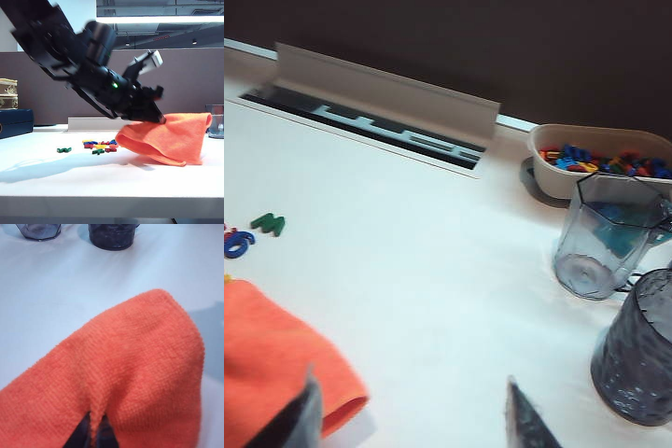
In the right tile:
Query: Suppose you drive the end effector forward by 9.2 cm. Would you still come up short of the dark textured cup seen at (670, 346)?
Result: Yes.
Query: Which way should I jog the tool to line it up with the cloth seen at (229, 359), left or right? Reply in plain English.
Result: To grasp the cloth seen at (229, 359), the jaws have to slide left.
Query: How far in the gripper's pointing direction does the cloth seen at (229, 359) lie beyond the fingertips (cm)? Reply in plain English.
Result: In the pointing direction, the distance still to close between the jaws and the cloth seen at (229, 359) is 10.5 cm.
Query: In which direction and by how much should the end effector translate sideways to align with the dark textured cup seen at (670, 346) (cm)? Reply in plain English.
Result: The left/right gap between the gripper fingers and the dark textured cup seen at (670, 346) measures 14.4 cm right.
